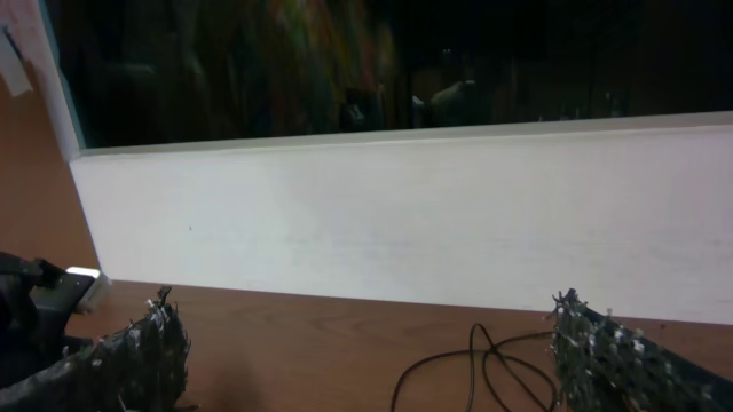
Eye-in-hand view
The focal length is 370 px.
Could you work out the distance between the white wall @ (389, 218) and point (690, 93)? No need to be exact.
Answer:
approximately 23 inches
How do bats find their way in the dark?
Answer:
Many bats use echolocation, listening for echoes of the sounds they make.
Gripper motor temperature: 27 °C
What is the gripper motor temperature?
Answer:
27 °C
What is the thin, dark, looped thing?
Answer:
A cable or cord
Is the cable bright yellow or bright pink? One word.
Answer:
Neither
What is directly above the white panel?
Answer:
A dark, reflective window-like pane is directly above the white panel.
